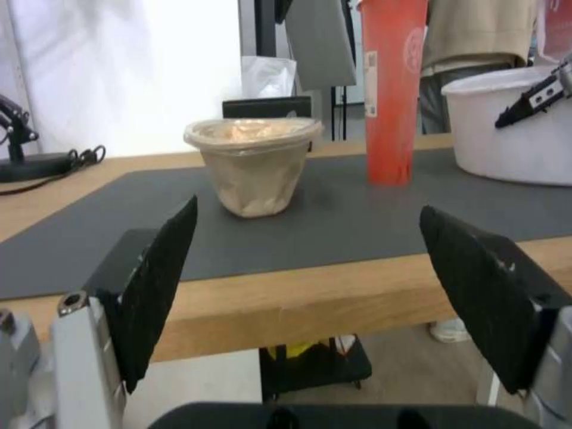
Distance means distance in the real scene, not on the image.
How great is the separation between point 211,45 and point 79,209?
511 millimetres

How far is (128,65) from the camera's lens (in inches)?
29.10

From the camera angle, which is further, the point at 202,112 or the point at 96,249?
the point at 202,112

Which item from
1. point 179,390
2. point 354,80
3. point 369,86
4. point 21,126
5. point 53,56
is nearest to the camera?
point 369,86

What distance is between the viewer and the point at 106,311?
7.6 cm

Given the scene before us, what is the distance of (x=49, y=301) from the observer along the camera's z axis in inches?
7.77

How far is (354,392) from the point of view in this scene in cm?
114.3

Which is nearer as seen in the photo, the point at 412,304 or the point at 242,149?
the point at 412,304

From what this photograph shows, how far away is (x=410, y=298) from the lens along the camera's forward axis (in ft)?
0.627

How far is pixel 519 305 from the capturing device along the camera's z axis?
0.077 m

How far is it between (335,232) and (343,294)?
80 mm

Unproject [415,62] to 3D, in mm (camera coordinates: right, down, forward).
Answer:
(154, -135, 340)

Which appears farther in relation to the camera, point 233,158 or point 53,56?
point 53,56

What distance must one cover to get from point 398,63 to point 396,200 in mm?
120

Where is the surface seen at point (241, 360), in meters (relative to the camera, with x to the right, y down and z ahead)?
(-0.147, 0.366, 0.980)

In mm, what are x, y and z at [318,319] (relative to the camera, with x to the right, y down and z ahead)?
(22, 50, 187)

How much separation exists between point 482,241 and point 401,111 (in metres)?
0.288

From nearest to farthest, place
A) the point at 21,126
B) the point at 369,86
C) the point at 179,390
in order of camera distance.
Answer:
the point at 369,86
the point at 21,126
the point at 179,390

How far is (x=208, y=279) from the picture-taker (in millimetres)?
211

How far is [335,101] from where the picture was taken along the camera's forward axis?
256.6 cm

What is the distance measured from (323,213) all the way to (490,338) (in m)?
0.222

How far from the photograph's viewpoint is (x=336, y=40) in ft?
5.595

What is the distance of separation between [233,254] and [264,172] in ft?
0.210
